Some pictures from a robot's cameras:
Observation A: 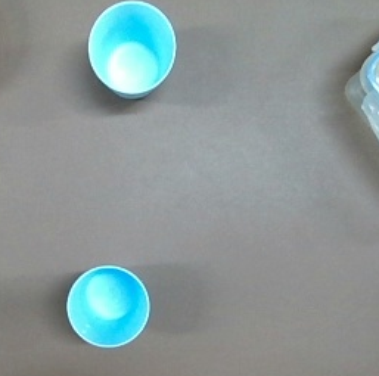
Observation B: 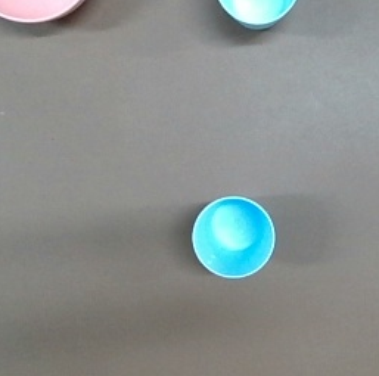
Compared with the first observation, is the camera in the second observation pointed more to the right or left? left
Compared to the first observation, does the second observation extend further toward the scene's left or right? left
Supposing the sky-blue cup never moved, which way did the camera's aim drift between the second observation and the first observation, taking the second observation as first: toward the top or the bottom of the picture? the top
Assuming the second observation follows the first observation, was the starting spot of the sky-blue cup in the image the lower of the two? yes
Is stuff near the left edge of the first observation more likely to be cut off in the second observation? no
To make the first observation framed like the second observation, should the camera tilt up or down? down
